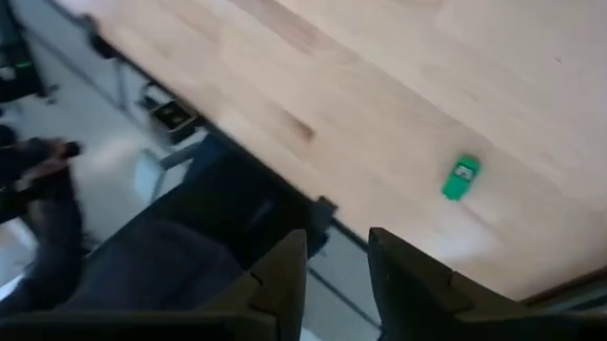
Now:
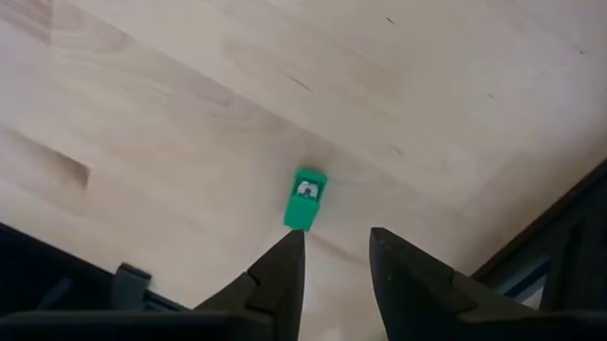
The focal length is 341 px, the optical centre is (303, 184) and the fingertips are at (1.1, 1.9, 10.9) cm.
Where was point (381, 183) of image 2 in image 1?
[526, 176]
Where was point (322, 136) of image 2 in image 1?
[484, 136]
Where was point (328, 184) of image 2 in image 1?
[481, 171]
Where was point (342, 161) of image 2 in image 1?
[496, 156]
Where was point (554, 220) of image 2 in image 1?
out of view
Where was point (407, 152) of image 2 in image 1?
[554, 156]
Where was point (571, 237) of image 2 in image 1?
out of view
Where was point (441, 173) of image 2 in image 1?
[581, 176]
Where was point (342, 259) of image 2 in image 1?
[482, 226]
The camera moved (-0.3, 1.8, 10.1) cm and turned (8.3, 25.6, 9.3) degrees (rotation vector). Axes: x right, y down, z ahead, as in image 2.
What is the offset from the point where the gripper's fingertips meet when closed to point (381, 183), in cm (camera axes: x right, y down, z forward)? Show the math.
Match in image 1: (526, 176)
Lens distortion: small, but the parallax is too slight for a reliable depth
Depth by eye ≈ 19.5 cm
Right of the camera = (x - centre x) * depth / focal length = (381 - 303) * 19.5 / 341 = 4.5 cm
Down from the camera = (y - centre y) * depth / focal length = (183 - 184) * 19.5 / 341 = -0.1 cm
Offset = (right, down, depth) - fingertips = (4.5, -0.1, 19.5) - (1.1, 1.9, 10.9) = (3.4, -2.0, 8.6) cm
Would closing now pinch that exact spot? no
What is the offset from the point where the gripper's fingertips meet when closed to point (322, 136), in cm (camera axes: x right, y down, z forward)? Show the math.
Match in image 1: (484, 136)
Lens distortion: small
With the camera's turn undone = (484, 136) rotated by (-8.3, -25.6, -9.3) degrees = (312, 175)
Disparity in y = 175 - 136 = 39 px
Pixels from centre = 175 - 184 = -9 px
Depth = (focal length * move down - pixels from centre * move ahead) / disparity = (341 * 1.8 - (-9) * 10.1) / 39 = (613.8 - (-90.9)) / 39 = 704.7 / 39 = 18.1 cm
Right of the camera = (x - centre x) * depth / focal length = (322 - 303) * 18.1 / 341 = 1.0 cm
Down from the camera = (y - centre y) * depth / focal length = (136 - 184) * 18.1 / 341 = -2.5 cm
Offset = (right, down, depth) - fingertips = (1.0, -2.5, 18.1) - (1.1, 1.9, 10.9) = (-0.1, -4.4, 7.2) cm
Would closing now pinch that exact spot? no
